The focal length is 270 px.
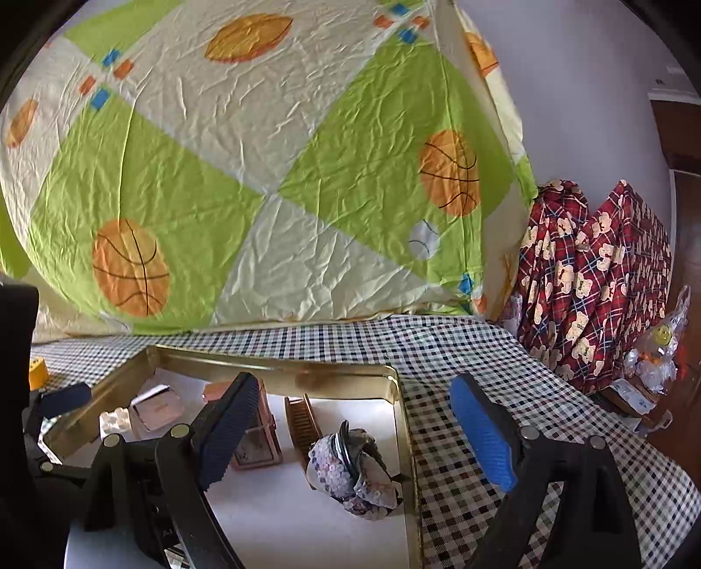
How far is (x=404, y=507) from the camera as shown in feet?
0.453

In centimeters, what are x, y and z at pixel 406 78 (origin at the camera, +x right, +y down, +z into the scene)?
(9.2, -38.9, 34.4)

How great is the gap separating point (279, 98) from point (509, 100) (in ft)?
1.444

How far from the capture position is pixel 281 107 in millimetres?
312

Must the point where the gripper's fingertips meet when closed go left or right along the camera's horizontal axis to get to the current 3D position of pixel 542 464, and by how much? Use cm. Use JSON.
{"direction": "right", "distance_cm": 5.2}

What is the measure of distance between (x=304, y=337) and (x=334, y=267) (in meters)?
0.115

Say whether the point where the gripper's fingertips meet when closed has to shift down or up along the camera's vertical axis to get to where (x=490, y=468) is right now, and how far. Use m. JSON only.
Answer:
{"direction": "down", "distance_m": 0.018}

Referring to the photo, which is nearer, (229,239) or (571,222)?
(229,239)

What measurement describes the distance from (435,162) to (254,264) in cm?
34.2

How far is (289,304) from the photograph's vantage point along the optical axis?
1.347 ft

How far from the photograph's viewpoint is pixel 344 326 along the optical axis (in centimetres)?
42.7

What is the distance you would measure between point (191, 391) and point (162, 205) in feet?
0.868

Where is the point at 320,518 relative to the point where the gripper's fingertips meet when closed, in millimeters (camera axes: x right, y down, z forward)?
(-23, 106, 4)

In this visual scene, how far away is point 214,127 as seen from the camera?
0.956 feet

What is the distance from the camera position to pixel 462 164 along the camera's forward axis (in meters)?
0.411

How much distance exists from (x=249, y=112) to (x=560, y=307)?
705 mm

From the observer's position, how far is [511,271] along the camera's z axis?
1.832 feet

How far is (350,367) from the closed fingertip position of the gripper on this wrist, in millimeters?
120

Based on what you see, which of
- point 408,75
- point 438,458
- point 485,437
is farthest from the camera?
point 408,75

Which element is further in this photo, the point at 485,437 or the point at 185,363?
the point at 185,363

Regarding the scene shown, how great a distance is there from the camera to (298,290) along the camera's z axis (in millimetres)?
405

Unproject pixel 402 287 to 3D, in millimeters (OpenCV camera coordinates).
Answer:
(84, -23, 453)

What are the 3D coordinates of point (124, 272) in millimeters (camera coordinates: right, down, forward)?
(-355, -45, 304)

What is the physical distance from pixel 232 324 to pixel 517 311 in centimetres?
58.8

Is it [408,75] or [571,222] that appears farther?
[571,222]

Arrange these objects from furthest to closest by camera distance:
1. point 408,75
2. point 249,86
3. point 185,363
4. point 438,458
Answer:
1. point 408,75
2. point 249,86
3. point 185,363
4. point 438,458

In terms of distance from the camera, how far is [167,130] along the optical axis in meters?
0.266
